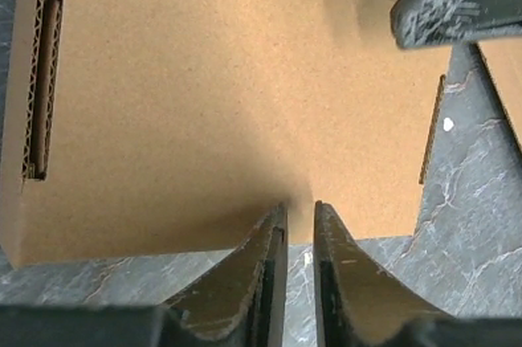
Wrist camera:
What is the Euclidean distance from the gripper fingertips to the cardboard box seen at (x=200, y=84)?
4.8 cm.
